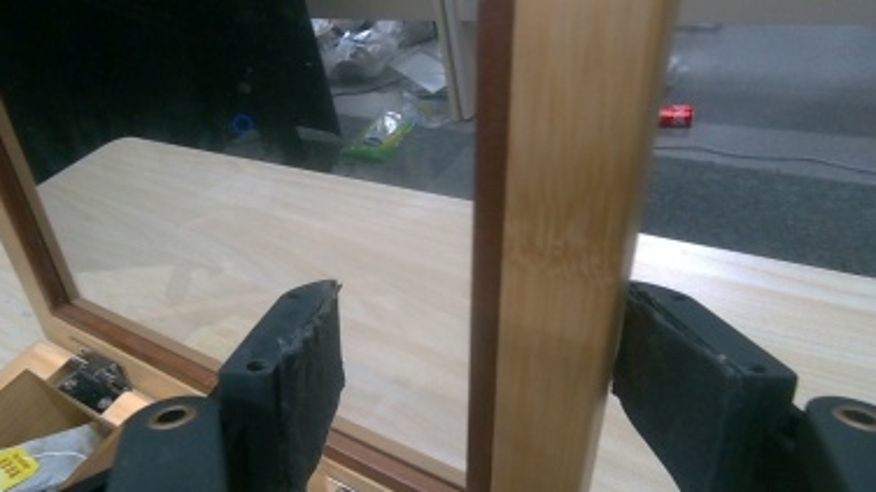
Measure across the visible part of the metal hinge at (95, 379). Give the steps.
Actual span ≈ 1.8 cm
Edge pixels: (83, 401), (108, 359)
Span in pixels = √((108 - 83)² + (401 - 359)²) = 49 px
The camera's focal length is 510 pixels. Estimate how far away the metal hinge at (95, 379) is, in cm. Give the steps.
Depth = focal length · actual span / span in pixels = 510 · 1.8 / 49 = 18.7 cm
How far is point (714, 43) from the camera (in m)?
1.75
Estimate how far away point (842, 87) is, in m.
1.44
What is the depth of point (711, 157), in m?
1.33
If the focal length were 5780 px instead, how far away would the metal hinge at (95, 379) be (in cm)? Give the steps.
Depth = focal length · actual span / span in pixels = 5780 · 1.8 / 49 = 212.3 cm
